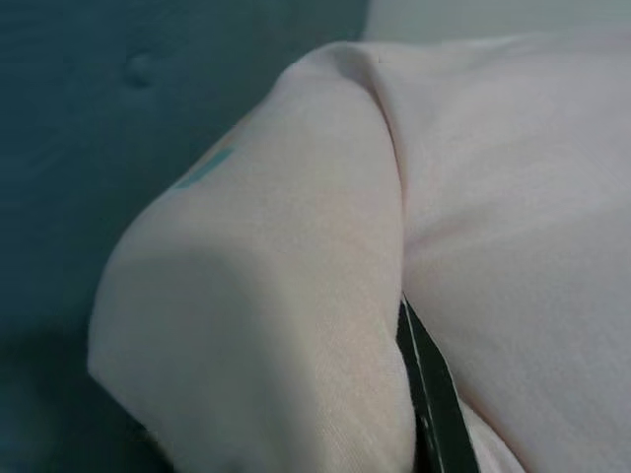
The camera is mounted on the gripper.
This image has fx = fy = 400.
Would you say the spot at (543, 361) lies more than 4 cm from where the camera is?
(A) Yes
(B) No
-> A
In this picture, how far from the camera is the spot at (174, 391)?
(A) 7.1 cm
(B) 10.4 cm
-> A
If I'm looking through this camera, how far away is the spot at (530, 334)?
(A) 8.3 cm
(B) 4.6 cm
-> A
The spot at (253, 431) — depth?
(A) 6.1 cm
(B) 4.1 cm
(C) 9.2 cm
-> A
